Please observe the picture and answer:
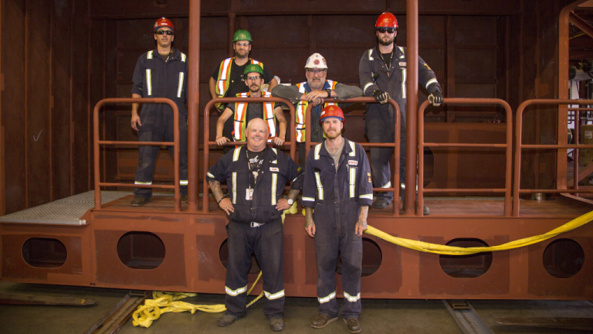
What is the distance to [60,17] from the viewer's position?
595 centimetres

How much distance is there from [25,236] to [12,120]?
1552mm

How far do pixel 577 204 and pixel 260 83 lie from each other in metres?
4.17

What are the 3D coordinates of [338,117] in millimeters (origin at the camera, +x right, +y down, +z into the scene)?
(409, -484, 3650)

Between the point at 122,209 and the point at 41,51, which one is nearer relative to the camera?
the point at 122,209

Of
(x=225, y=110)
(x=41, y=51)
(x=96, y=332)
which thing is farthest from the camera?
(x=41, y=51)

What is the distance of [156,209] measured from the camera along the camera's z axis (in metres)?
4.41

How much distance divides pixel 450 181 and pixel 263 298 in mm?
3816

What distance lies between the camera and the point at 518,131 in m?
4.00

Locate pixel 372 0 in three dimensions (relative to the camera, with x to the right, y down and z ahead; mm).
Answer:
(1412, -3089, 6973)

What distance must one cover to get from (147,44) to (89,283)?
512 centimetres

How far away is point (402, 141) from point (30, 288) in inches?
201

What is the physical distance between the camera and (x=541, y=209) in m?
4.45

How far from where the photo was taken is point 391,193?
4625 mm

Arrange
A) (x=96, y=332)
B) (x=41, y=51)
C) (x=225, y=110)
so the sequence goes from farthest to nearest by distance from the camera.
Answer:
(x=41, y=51), (x=225, y=110), (x=96, y=332)

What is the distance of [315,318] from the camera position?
3.87 metres

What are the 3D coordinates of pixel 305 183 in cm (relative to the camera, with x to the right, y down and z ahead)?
(9, 17, 377)

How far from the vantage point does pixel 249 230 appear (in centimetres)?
380

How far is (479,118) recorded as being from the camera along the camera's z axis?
7559mm

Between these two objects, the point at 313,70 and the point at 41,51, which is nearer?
the point at 313,70

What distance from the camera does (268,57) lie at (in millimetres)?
7648

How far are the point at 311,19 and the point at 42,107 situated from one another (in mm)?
4896
